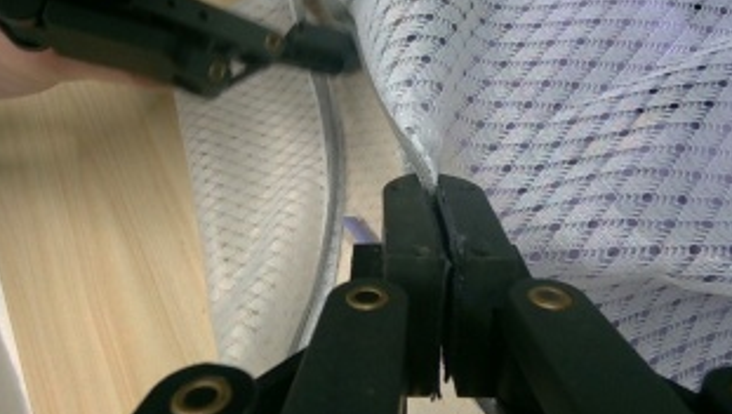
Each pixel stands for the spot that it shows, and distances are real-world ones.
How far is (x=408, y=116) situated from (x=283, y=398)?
74 mm

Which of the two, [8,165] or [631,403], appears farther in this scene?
[8,165]

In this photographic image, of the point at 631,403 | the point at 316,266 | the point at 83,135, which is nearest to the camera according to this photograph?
the point at 631,403

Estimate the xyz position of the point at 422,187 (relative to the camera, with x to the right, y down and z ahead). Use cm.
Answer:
(1.2, -0.4, 10.8)

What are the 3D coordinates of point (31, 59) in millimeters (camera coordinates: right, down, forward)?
(-116, -51, 179)

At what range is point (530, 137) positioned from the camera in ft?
0.597

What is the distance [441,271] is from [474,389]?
0.065ft

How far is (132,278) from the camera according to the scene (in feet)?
0.827

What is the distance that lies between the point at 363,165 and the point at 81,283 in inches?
6.10

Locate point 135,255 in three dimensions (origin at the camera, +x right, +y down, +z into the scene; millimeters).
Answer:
(-113, 23, 255)

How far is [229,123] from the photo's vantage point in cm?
25.2

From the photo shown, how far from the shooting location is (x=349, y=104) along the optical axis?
0.237m

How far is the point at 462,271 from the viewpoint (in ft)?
0.253

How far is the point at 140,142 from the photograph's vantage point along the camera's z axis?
27.3cm

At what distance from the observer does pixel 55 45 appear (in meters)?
0.157

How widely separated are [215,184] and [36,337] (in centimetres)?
11.9

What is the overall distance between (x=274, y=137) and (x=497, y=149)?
0.111 meters

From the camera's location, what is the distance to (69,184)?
0.918ft

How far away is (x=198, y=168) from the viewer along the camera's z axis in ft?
0.822

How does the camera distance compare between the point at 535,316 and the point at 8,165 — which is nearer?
the point at 535,316

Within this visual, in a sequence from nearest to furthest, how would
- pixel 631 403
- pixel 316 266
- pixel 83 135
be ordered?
pixel 631 403 → pixel 316 266 → pixel 83 135

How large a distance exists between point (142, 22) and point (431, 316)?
0.445ft

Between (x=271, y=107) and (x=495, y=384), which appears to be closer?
(x=495, y=384)
